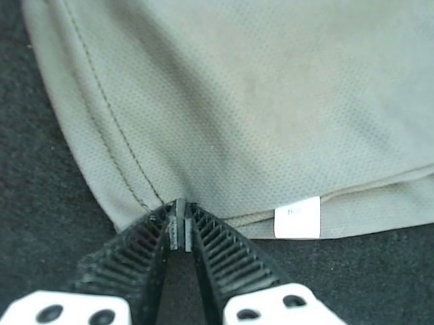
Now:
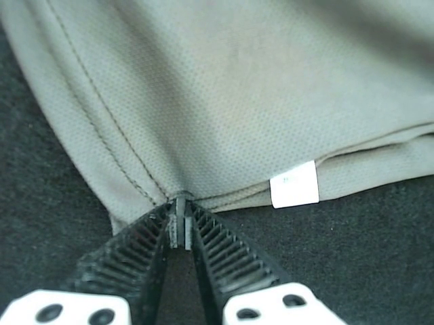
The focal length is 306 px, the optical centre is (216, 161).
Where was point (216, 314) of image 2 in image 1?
on the gripper
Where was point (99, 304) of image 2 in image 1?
on the gripper
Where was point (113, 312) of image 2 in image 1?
on the gripper
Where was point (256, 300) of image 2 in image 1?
on the gripper
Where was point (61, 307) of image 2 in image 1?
on the gripper
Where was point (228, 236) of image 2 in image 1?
on the gripper
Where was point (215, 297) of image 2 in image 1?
on the gripper
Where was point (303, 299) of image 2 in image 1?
on the gripper
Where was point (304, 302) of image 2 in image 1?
on the gripper
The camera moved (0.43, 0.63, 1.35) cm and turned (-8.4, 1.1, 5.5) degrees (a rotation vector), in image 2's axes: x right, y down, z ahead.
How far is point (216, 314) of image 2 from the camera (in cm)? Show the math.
In image 1: it moves with the camera, so can't triangulate
Depth ≈ 9.1 cm
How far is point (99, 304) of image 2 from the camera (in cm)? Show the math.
In image 1: it moves with the camera, so can't triangulate
Depth ≈ 8.1 cm
